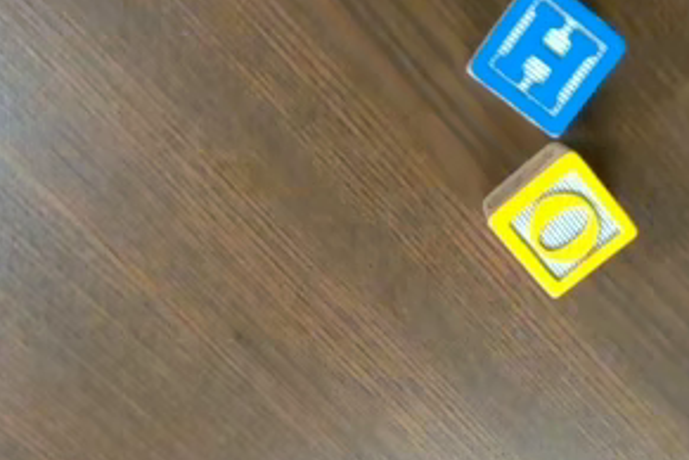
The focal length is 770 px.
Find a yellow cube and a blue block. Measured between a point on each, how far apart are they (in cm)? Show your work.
Yellow cube: at (559, 224), depth ≈ 21.0 cm
Blue block: at (550, 53), depth ≈ 19.6 cm
Offset across the image ≈ 4.2 cm
Depth offset = 21.0 - 19.6 = 1.4 cm
Distance = sqrt(offset across the image^2 + depth offset^2) = sqrt(4.2^2 + 1.4^2) = 4.4 cm
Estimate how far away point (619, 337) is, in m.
0.252
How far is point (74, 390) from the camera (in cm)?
26.2
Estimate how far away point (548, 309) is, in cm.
25.0
